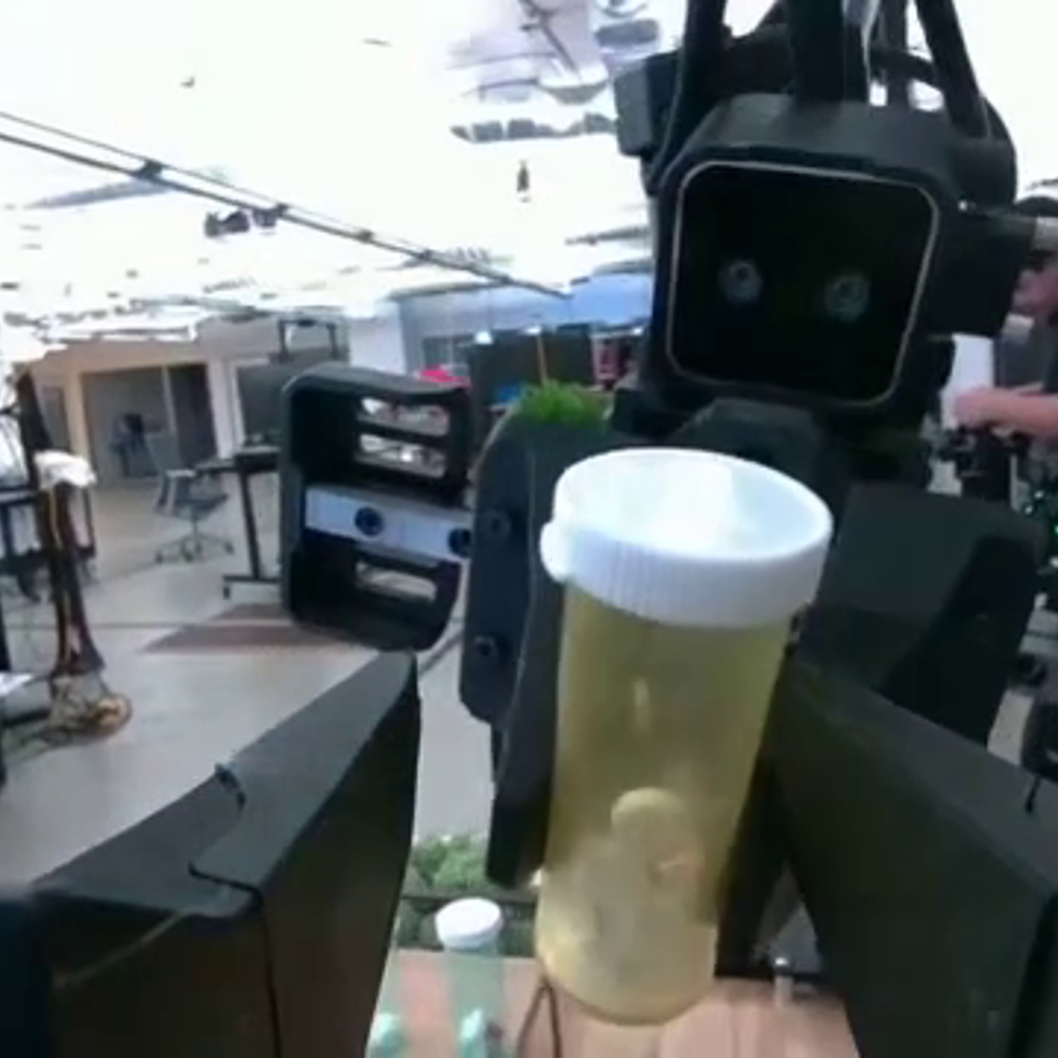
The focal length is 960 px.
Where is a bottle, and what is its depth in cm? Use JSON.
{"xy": [650, 768], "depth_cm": 9.1}
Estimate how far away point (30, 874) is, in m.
2.706
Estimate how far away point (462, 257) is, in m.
5.304
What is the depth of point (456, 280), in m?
5.341
